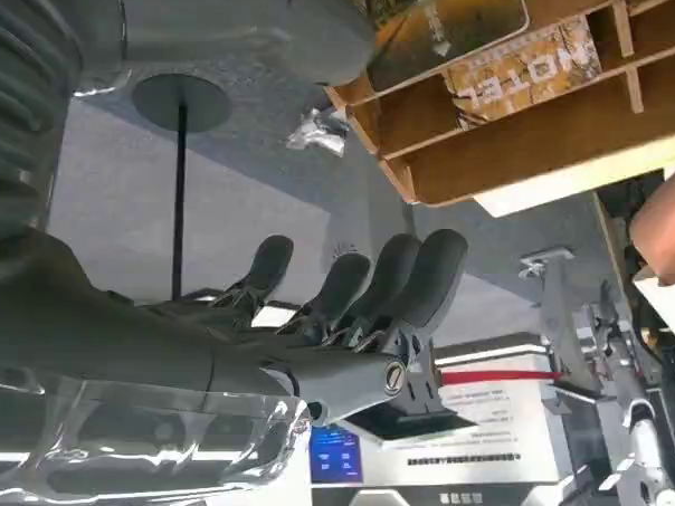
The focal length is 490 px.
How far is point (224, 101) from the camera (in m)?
1.46
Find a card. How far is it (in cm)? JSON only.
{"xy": [539, 65], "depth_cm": 17.4}
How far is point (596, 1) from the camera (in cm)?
15.4
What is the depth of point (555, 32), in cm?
16.9
